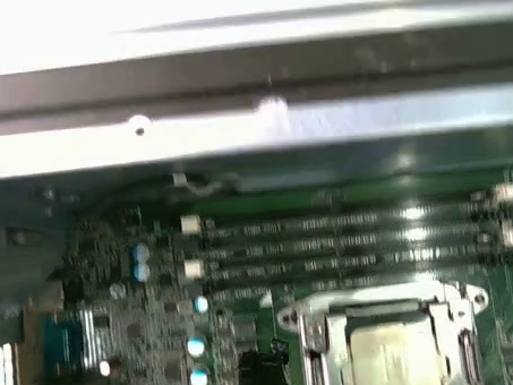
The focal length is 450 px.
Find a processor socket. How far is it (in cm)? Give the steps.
Position in the image: (396, 343)
Edge pixels: (305, 375), (478, 354)
Size in the image = √((478 − 305)² + (375 − 354)²) = 174 px
True size ≈ 8.3 cm
Depth = focal length × true size ÷ size in the image = 450 × 8.3 ÷ 174 = 21.5 cm
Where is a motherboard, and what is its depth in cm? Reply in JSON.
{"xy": [434, 297], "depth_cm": 21.8}
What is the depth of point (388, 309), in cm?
21.5
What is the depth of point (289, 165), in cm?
19.4
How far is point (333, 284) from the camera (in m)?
0.221
